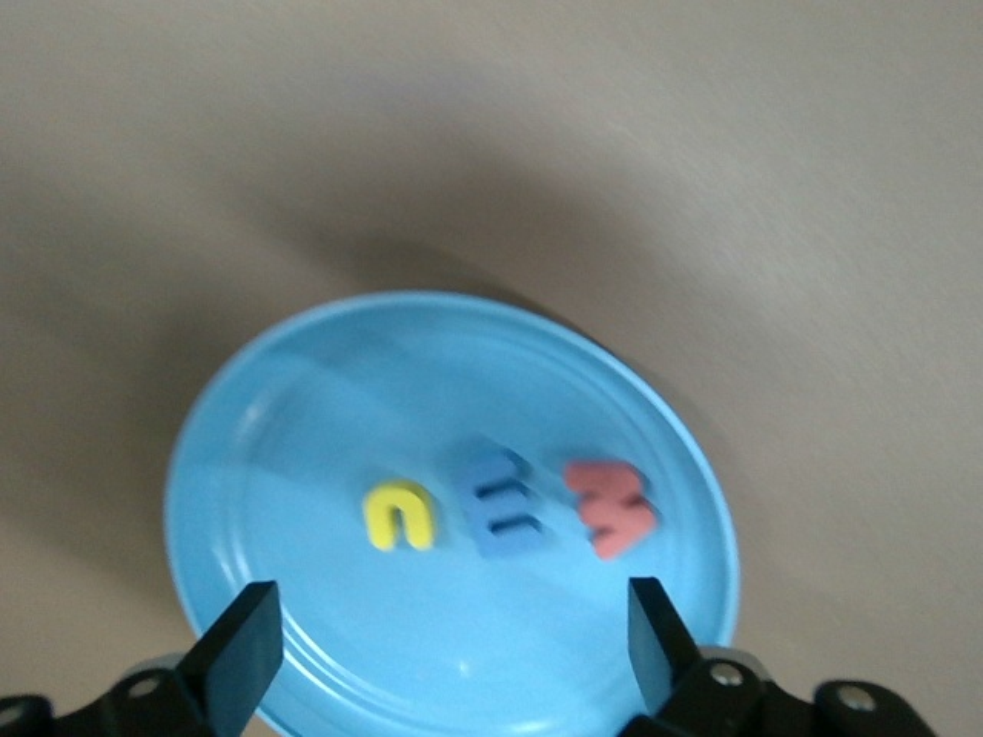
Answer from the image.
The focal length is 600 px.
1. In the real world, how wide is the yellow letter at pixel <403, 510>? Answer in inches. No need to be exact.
Approx. 1 in.
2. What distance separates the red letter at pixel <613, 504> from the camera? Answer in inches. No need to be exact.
Approx. 8 in.
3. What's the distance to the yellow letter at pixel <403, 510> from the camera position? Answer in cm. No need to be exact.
Approx. 21 cm.
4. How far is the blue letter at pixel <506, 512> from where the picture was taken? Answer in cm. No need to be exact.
Approx. 20 cm.
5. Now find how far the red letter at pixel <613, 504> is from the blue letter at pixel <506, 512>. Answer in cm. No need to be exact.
Approx. 4 cm.
